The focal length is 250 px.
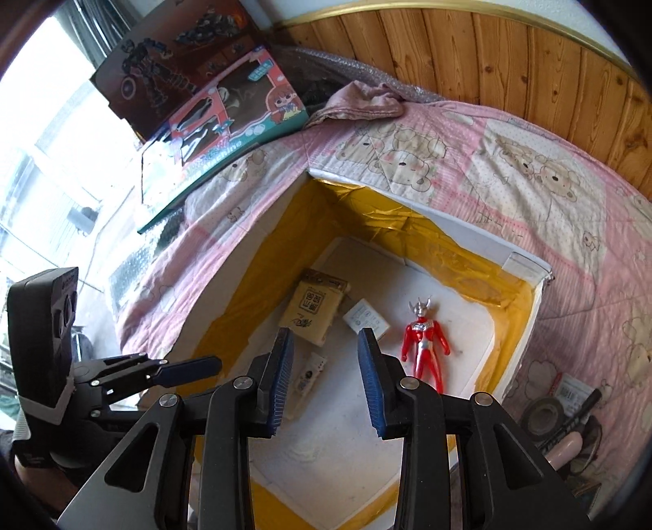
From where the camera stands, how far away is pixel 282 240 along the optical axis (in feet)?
0.82

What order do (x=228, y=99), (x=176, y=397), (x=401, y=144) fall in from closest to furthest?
(x=176, y=397) → (x=401, y=144) → (x=228, y=99)

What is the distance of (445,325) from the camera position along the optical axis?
0.760ft

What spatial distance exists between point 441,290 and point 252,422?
23.7cm

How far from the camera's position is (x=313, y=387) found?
0.25 meters

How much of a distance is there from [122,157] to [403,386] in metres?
5.07

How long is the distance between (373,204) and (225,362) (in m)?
0.23

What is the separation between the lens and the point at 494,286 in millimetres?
175

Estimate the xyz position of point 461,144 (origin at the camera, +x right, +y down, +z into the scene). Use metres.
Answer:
(0.225, -0.204, 0.324)

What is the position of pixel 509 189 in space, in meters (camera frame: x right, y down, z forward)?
(0.258, -0.112, 0.264)

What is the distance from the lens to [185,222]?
0.47 m

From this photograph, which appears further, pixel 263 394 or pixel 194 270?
pixel 194 270

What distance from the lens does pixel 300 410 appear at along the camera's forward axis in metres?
0.24

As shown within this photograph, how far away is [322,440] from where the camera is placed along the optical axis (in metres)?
0.22

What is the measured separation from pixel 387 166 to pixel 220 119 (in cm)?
38.9

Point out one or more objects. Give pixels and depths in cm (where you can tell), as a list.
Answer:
- black marker (581, 412)
- colourful toy box (241, 122): 43.1 cm
- small printed packet (573, 389)
- wood-panelled wall (509, 53)

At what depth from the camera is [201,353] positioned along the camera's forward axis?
23.1 centimetres

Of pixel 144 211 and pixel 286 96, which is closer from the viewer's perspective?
pixel 286 96
